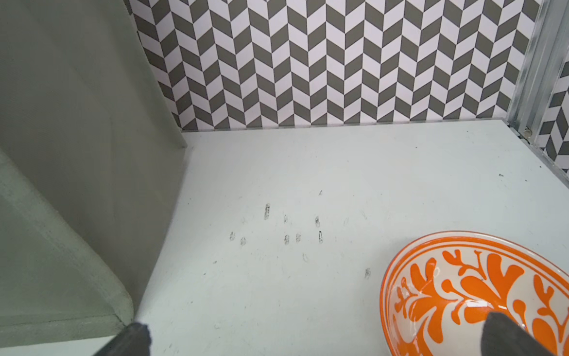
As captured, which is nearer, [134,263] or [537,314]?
[537,314]

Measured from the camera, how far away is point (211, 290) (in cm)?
27.5

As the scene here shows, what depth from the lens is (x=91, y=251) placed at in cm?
21.3

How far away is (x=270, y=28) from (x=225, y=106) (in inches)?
5.09

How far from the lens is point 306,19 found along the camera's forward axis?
0.424 m

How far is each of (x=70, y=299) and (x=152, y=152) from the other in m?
0.141

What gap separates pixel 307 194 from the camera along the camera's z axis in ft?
1.199

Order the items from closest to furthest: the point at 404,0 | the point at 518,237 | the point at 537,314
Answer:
the point at 537,314 → the point at 518,237 → the point at 404,0

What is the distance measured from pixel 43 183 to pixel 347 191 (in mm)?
277

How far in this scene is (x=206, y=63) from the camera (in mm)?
459

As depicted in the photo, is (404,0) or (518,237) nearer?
(518,237)

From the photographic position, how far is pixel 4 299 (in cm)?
20.8

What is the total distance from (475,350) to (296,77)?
0.363m

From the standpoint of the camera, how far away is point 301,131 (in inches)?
19.10

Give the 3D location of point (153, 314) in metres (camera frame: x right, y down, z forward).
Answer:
(-0.100, 0.096, 0.260)

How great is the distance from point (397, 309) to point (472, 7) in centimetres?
39.0

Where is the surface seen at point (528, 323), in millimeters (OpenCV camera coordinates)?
(153, 84, 210)

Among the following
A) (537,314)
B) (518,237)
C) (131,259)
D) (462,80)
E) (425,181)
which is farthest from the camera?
(462,80)

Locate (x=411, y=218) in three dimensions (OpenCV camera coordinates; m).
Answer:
(0.128, 0.036, 0.330)

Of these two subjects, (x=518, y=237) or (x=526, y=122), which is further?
(x=526, y=122)

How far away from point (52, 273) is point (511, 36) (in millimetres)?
557

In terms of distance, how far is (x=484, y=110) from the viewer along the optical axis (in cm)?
48.8

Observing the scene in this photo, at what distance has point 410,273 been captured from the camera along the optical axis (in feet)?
0.725
